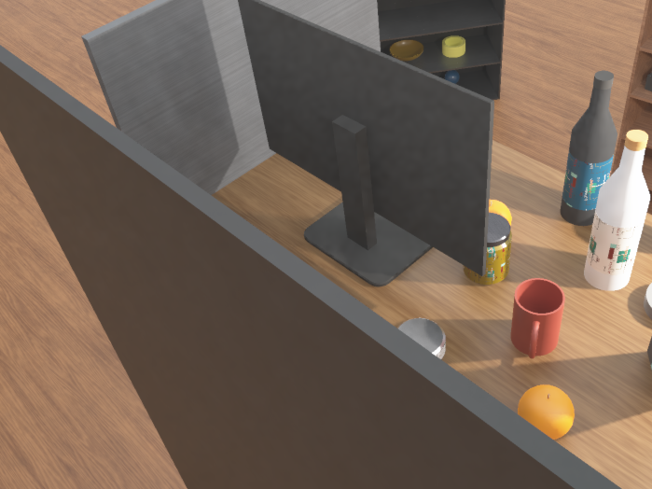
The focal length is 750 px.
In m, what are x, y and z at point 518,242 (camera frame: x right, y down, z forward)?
(0.358, -0.004, 1.385)

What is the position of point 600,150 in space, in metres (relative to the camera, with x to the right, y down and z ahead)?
(0.468, -0.160, 1.271)

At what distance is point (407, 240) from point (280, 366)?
66.0 cm

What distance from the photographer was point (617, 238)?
1191mm

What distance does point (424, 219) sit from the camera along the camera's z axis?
125.0cm

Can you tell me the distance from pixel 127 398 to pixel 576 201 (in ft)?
5.258

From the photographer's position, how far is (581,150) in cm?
128.4

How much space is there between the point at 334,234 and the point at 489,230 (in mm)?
317

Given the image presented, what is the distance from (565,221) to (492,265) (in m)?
0.227

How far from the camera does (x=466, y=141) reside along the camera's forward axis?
3.475ft

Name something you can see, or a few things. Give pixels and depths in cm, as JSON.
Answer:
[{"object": "monitor", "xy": [374, 145], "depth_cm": 123.8}, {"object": "bottle", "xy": [589, 155], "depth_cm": 128.1}, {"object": "mug", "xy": [534, 324], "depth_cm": 113.4}]

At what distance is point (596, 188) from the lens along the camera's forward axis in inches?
52.36

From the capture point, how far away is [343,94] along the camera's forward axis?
1.223 metres

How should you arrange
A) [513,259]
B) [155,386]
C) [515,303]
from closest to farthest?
[515,303] < [513,259] < [155,386]

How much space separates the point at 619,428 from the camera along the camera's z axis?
1093 mm

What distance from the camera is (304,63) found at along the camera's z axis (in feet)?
4.129

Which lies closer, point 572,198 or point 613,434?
point 613,434

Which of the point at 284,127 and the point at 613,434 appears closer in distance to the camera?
the point at 613,434
